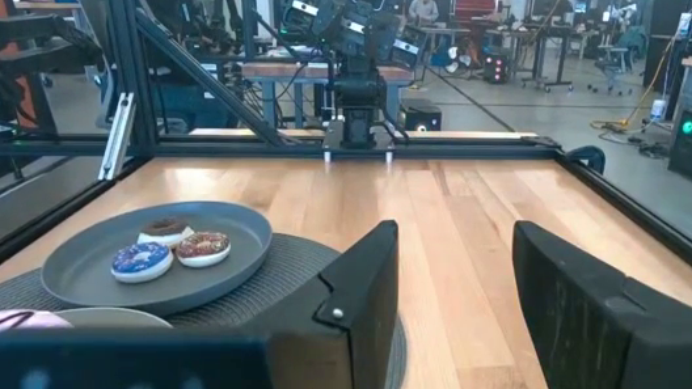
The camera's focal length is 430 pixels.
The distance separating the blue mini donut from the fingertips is 39cm.
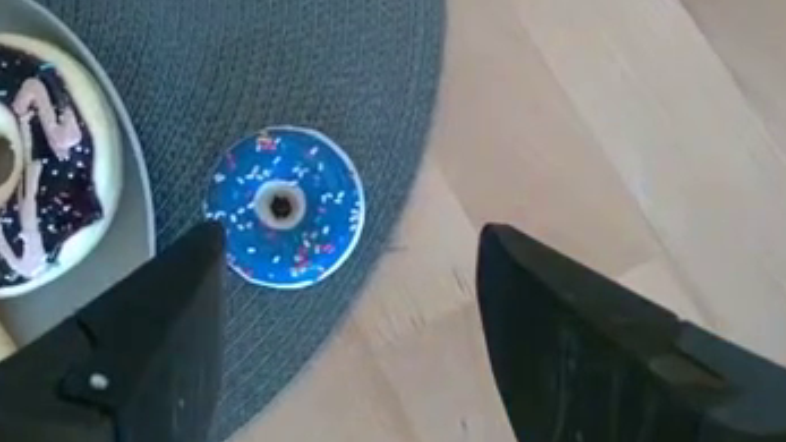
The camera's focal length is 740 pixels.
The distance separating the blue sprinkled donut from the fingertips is 12cm.
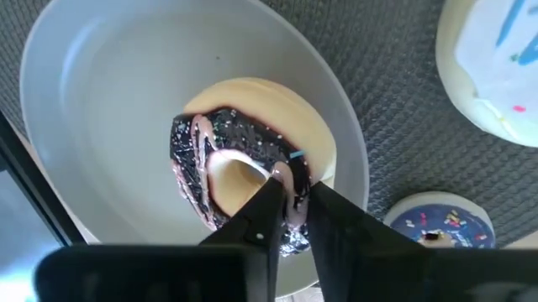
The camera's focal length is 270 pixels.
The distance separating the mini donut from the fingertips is 3cm.
